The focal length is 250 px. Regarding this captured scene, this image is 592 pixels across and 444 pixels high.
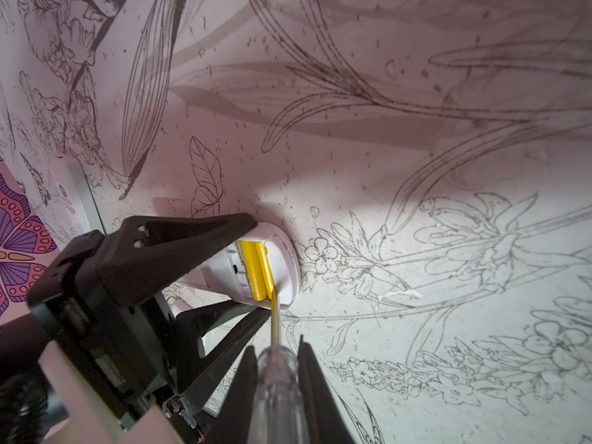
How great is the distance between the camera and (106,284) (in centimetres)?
10.4

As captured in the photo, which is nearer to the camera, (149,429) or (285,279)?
(149,429)

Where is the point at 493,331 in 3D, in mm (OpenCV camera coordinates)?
(88, 46, 120)

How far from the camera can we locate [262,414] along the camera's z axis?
0.064 metres

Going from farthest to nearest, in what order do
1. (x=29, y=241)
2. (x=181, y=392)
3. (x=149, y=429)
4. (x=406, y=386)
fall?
(x=29, y=241), (x=406, y=386), (x=181, y=392), (x=149, y=429)

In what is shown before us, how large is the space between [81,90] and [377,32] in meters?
0.248

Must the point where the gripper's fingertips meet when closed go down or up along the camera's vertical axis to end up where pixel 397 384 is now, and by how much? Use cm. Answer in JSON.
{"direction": "down", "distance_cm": 4.6}

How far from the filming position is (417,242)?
0.390ft

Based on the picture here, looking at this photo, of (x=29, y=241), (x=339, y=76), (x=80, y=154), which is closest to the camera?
(x=339, y=76)

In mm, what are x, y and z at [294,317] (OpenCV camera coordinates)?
(-2, 66, 188)

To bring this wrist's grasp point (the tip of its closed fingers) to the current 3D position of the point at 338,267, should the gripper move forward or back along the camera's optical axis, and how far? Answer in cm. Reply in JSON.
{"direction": "forward", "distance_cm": 5.2}

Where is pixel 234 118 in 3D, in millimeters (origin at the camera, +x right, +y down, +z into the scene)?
(-36, -55, 138)

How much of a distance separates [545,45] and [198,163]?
167 mm

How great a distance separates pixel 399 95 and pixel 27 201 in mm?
740

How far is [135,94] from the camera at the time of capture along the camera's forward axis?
17.0cm

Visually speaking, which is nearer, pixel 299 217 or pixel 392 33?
pixel 392 33

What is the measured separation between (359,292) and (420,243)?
0.046m

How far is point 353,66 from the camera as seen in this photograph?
0.330ft

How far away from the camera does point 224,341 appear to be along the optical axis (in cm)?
15.4

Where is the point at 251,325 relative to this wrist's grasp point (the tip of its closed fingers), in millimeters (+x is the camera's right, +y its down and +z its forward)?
(-21, 15, 68)

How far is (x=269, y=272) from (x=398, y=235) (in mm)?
78

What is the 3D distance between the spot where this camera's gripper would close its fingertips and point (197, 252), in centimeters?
6.5

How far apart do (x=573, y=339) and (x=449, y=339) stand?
4.2 cm

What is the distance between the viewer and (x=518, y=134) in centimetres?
8.8

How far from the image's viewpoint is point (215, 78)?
13.3 cm

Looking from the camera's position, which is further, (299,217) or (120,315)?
(299,217)

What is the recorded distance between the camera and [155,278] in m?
0.117
